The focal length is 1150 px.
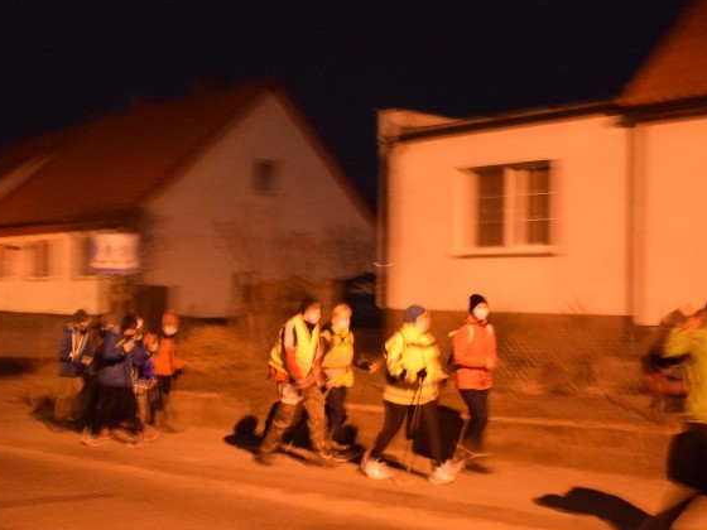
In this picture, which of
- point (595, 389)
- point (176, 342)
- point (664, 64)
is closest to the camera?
point (595, 389)

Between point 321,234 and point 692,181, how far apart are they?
16.6 meters

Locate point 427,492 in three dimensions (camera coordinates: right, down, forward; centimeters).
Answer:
(68, 208, 1042)

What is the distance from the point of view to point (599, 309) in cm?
1560

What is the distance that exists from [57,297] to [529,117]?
16.4 m

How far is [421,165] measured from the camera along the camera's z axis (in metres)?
17.9

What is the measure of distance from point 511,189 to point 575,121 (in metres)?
1.44

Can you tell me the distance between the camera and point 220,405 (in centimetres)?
1511

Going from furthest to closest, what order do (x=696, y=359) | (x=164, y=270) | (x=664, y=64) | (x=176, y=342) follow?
(x=164, y=270)
(x=176, y=342)
(x=664, y=64)
(x=696, y=359)

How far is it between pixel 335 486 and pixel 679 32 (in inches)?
354

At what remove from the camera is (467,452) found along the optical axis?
36.4 ft

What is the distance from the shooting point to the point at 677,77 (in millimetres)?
15135

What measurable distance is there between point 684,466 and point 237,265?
2123 centimetres

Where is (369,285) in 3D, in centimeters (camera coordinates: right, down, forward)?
(33, 44, 2392)

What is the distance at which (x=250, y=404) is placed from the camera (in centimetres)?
1485

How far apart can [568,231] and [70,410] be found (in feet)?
24.7

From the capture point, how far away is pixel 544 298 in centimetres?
1617

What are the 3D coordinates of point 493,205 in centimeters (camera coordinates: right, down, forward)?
(210, -90, 1722)

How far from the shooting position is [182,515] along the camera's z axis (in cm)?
978

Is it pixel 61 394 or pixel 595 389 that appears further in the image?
pixel 61 394

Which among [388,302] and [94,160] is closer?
[388,302]

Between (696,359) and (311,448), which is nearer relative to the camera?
(696,359)

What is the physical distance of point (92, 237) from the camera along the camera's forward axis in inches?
1088
